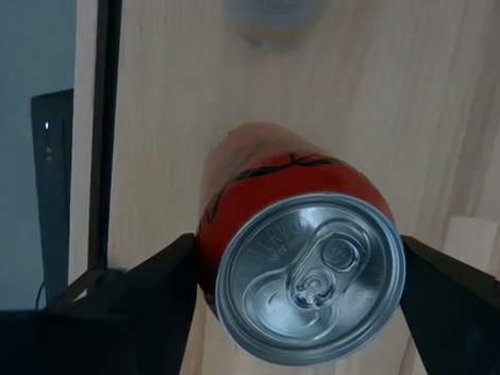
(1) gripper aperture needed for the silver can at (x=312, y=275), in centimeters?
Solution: 4.9 centimeters
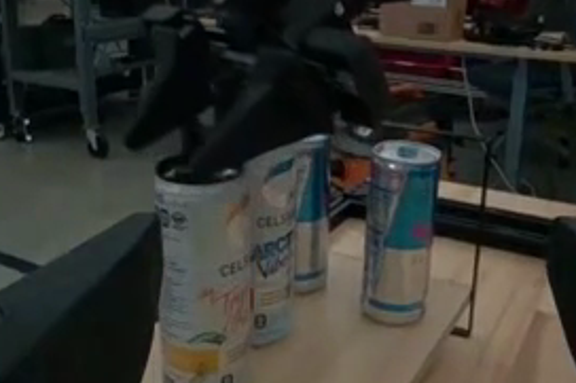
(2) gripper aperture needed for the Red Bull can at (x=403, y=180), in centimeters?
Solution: 4.9 centimeters
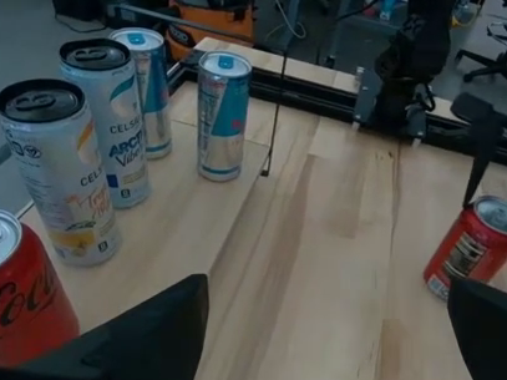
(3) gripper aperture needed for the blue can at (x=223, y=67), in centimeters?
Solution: 4.9 centimeters
